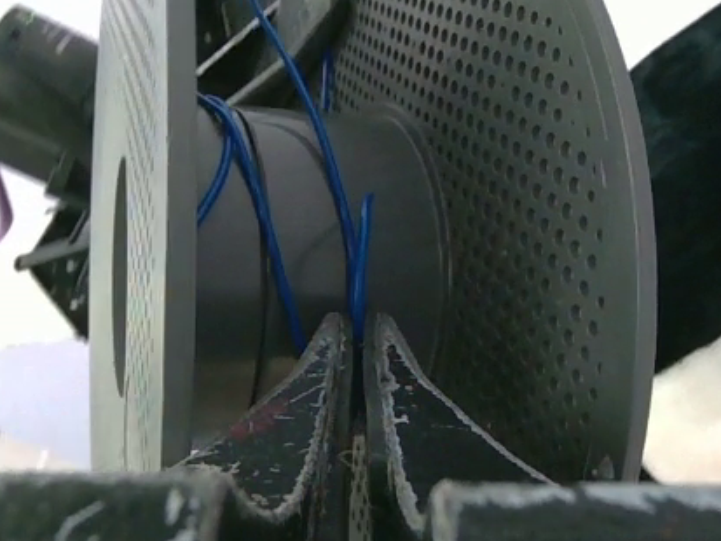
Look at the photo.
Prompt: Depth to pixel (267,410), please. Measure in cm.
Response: 9.6

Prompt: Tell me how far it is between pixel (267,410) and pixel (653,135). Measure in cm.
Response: 30.4

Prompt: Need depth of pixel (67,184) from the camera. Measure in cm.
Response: 35.9

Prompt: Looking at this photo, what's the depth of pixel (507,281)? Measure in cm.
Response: 15.6

